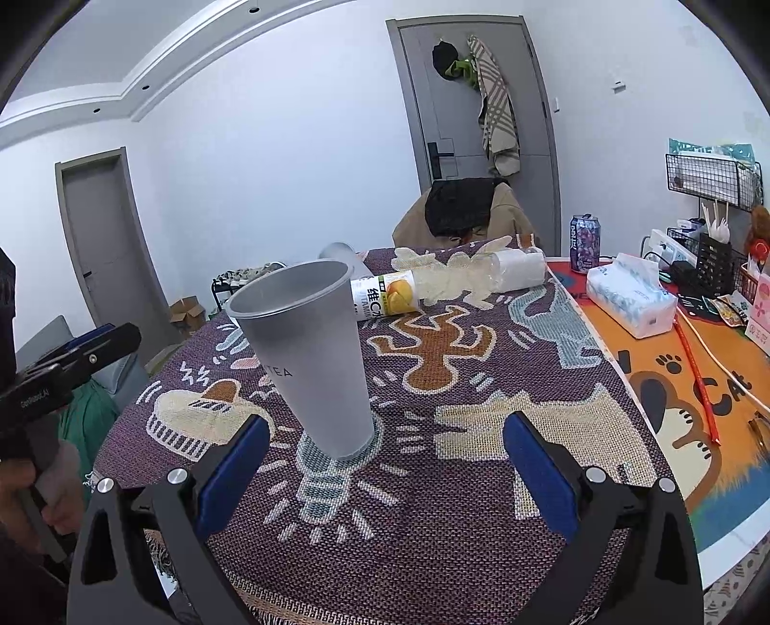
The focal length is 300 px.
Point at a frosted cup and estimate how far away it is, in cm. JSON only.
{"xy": [295, 315], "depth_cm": 15.1}
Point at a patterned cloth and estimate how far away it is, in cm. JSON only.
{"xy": [423, 530], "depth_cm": 16.6}
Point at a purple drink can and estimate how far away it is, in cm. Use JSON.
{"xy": [583, 226], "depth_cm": 43.4}
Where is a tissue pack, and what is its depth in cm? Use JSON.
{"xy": [626, 289], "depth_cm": 30.0}
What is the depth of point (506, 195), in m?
0.870
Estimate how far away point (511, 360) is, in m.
0.305
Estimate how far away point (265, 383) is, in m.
0.346
